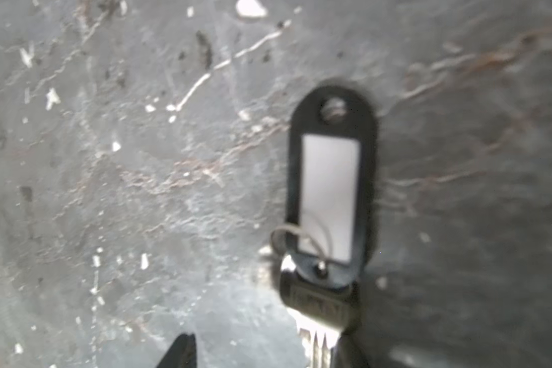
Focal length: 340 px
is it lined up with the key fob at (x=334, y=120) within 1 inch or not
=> No.
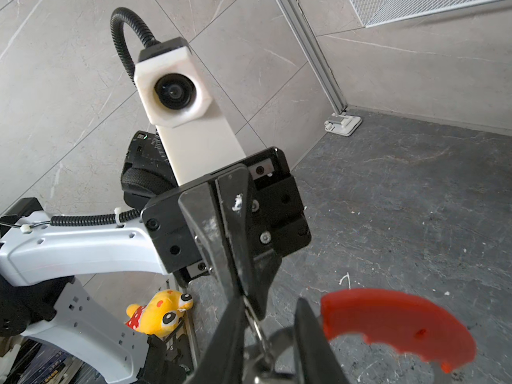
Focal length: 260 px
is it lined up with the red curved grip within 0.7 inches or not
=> No.
